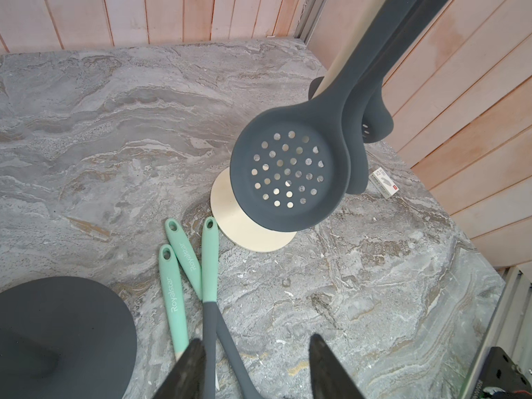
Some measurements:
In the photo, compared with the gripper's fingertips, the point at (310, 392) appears lower.
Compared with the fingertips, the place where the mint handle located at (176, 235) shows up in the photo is higher.
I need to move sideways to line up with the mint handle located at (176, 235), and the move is 4 in left.
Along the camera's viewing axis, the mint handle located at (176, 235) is 11 in out.
